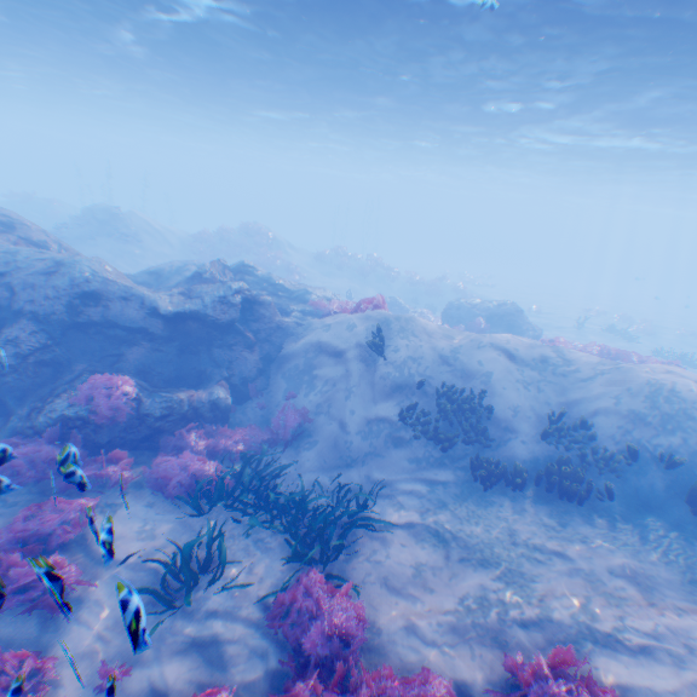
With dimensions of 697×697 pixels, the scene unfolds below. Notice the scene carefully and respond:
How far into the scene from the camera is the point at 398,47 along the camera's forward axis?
15.5 m

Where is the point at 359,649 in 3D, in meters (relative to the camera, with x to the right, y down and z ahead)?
(0.19, 4.74, 6.02)

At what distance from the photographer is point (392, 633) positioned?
6229mm

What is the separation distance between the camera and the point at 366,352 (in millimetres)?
12392

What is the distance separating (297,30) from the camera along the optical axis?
15306mm

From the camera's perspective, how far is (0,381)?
9.30 m

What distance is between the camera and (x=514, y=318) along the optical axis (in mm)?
21930

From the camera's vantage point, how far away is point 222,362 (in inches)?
474

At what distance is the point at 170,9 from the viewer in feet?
49.4

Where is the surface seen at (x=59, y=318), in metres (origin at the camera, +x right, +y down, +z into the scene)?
(-7.34, -0.74, 10.19)

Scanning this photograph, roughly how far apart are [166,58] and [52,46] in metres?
6.49

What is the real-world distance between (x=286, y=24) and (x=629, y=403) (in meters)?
17.6

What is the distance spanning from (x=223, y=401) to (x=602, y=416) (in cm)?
1052

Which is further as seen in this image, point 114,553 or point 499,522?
point 499,522

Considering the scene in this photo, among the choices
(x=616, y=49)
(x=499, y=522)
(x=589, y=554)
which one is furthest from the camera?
(x=616, y=49)

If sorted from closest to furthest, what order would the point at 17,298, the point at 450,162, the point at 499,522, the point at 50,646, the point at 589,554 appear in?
1. the point at 50,646
2. the point at 589,554
3. the point at 499,522
4. the point at 17,298
5. the point at 450,162

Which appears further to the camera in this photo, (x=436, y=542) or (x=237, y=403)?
(x=237, y=403)

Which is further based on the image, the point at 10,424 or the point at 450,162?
the point at 450,162

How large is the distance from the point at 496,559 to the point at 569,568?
128 centimetres

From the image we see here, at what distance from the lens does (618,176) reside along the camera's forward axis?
37.0m

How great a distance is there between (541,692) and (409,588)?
2.60m

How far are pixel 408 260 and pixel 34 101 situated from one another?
47.2m

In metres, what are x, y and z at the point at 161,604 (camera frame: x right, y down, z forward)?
(-3.13, 4.31, 6.58)
